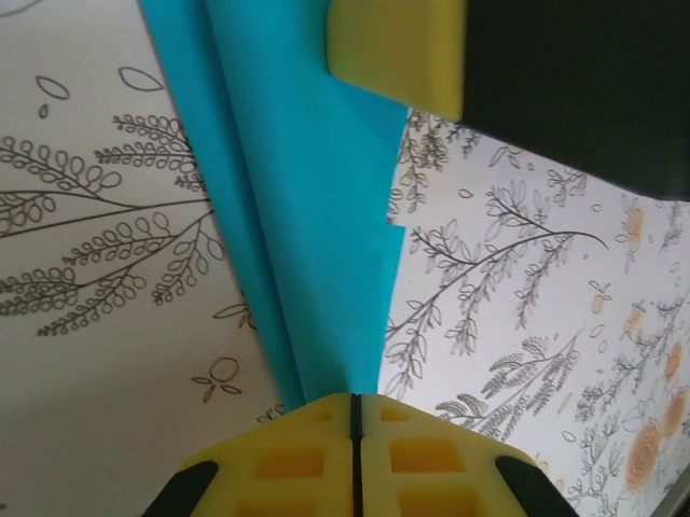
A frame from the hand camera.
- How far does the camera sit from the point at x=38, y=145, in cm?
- approx. 6.6cm
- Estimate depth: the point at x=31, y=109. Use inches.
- approx. 2.6in
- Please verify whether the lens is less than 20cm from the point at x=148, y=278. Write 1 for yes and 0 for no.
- 1
